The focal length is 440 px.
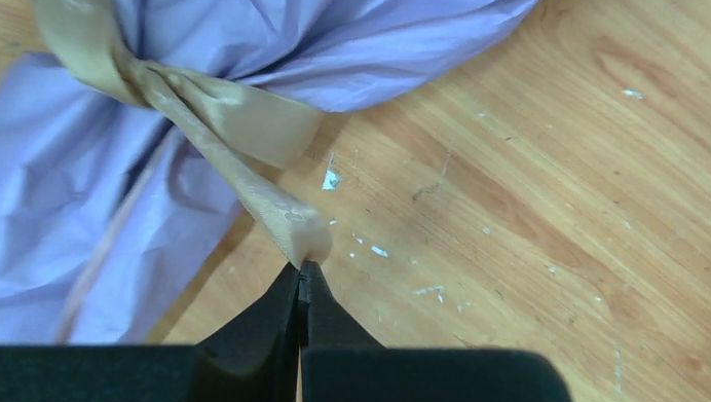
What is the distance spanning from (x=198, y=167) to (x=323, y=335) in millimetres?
114

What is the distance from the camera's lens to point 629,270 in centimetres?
23.4

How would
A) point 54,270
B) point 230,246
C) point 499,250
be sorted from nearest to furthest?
point 54,270
point 230,246
point 499,250

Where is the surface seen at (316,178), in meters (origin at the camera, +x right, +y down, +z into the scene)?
(-0.019, -0.011, 0.209)

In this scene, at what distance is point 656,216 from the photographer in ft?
0.78

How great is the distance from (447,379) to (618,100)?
9.66 inches

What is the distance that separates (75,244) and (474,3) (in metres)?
0.19

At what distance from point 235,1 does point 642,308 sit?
24.4 cm

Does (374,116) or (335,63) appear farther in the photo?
(374,116)

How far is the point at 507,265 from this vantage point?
223 mm

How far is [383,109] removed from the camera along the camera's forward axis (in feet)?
0.70

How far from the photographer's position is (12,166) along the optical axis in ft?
0.52

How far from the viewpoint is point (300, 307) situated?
0.330 ft

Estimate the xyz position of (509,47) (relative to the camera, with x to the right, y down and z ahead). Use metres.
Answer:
(0.075, -0.075, 0.225)

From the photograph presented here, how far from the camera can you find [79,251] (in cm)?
16.8

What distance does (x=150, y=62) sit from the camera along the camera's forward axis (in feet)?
0.51

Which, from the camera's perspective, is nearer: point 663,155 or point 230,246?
point 230,246

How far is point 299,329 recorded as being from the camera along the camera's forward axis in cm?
9.2

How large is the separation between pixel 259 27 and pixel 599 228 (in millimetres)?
190

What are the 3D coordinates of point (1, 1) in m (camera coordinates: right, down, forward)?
(-0.159, -0.090, 0.187)

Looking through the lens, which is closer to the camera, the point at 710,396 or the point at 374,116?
the point at 374,116

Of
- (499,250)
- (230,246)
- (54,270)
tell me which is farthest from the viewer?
(499,250)

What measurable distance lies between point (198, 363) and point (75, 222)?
0.17 m
